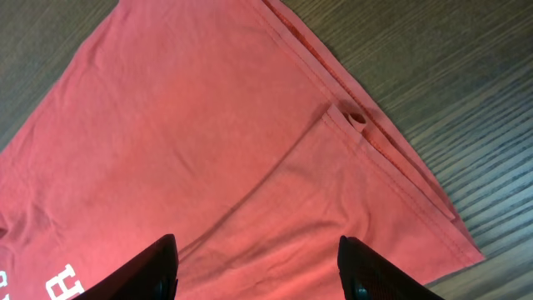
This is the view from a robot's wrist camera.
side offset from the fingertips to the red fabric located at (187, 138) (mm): left by 75
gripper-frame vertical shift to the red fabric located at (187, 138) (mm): down by 29
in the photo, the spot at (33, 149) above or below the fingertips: above
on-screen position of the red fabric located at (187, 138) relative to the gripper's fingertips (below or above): above
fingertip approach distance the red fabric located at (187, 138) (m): 0.171
